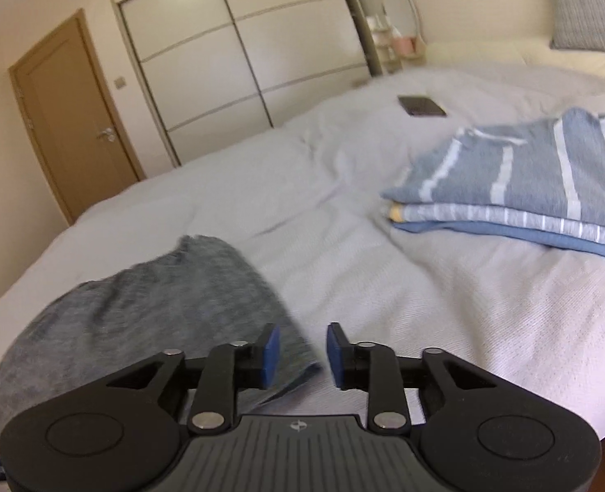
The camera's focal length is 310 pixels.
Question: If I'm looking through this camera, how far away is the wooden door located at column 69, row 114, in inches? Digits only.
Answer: 81.5

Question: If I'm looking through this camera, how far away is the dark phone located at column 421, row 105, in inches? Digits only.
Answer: 22.6

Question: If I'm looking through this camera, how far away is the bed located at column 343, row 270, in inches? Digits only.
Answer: 11.0

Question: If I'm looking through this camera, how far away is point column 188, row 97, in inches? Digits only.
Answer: 92.3

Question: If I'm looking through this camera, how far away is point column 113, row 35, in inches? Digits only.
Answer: 72.9

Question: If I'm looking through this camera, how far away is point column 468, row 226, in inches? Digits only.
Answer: 10.4

